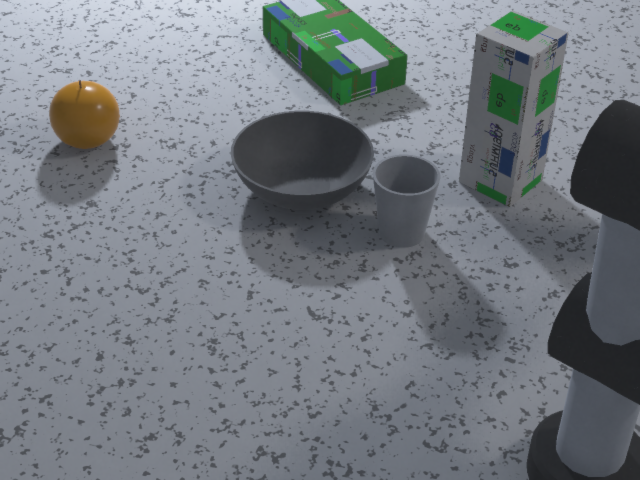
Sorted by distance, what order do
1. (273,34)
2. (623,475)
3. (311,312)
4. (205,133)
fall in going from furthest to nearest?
1. (273,34)
2. (205,133)
3. (311,312)
4. (623,475)

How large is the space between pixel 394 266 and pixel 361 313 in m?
0.082

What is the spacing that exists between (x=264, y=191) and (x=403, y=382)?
0.277 meters

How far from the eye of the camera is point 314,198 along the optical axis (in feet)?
4.046

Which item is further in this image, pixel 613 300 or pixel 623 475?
pixel 623 475

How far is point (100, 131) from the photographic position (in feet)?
4.383

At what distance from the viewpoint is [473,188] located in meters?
1.323

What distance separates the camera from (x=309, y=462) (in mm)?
1018

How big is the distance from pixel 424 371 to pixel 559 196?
32.7 centimetres

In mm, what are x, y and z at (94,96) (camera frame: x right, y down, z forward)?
(-263, -167, 1330)

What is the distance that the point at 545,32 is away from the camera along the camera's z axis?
1210mm

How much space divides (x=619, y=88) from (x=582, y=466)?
26.75 inches

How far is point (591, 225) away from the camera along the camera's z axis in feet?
4.190

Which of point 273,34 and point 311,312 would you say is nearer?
point 311,312

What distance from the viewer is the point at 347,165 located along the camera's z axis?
1.329 metres

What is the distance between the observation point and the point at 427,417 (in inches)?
41.72

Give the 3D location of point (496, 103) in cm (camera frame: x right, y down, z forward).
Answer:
(19.1, -14.8, 123.5)

